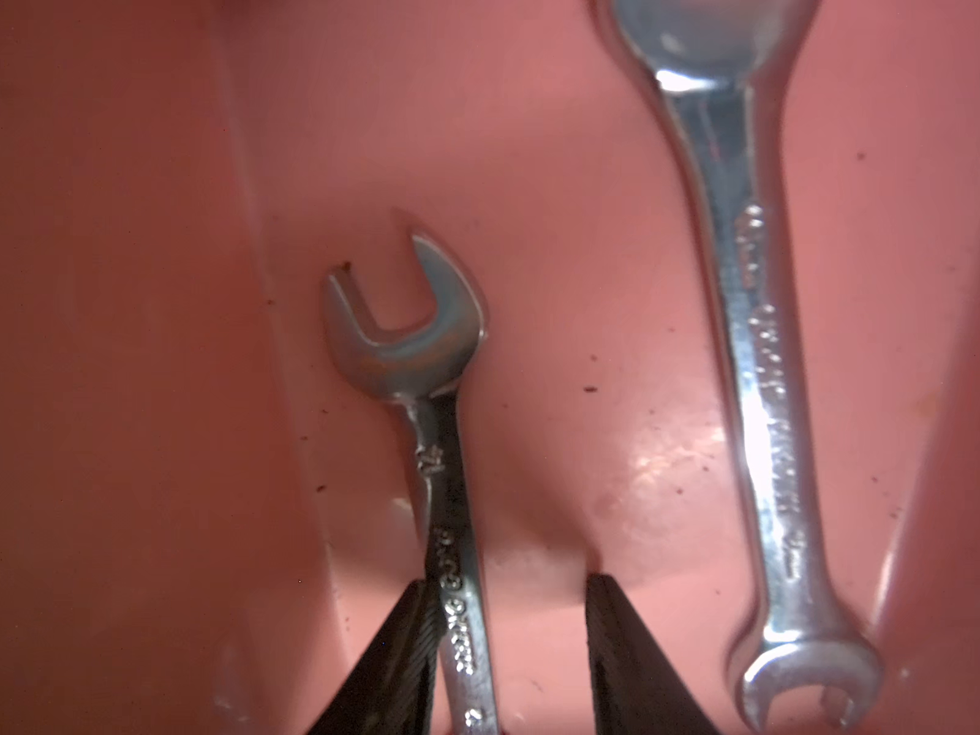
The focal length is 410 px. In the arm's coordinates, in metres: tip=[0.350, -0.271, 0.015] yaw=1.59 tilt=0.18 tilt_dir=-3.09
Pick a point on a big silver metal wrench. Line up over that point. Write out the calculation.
Big silver metal wrench: pixel (713, 52)
Where the gripper would land: (518, 577)
Error right in the image ≈ 0.032 m
Error up in the image ≈ 0.100 m
Image right, in the arm's axes = (cos(yaw), sin(yaw)) = (cos(1.59), sin(1.59)) = (-0.019, 1.000)
Image up, in the arm's axes = (-sin(yaw), cos(yaw)) = (-1.000, -0.019)
Move = error right * image right + error up * image up = 0.032 * (-0.019, 1.000) + 0.100 * (-1.000, -0.019) = (-0.101, 0.030) m
New position = tip + move = (0.350, -0.271) + (-0.101, 0.030) = (0.249, -0.241) m
Length of the move = sqrt((-0.101)^2 + 0.030^2) = 0.105 m
Lined up already (within 0.02 m)? 0.105 >= 0.02, so no
